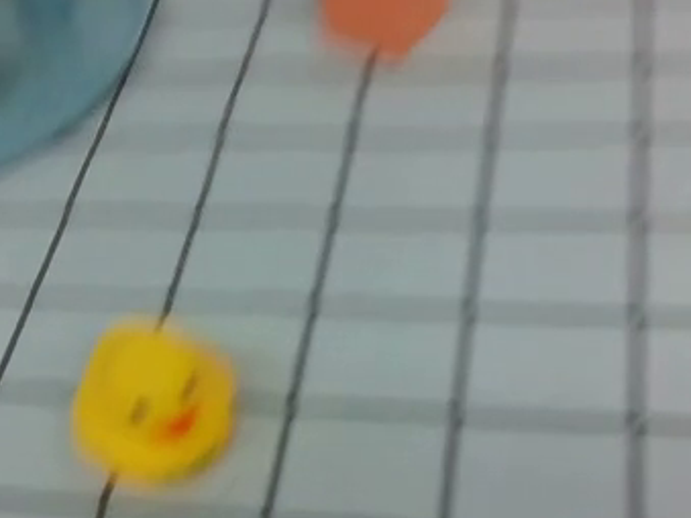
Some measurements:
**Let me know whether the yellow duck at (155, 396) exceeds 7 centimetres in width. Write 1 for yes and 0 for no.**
0

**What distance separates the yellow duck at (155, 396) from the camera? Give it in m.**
0.336

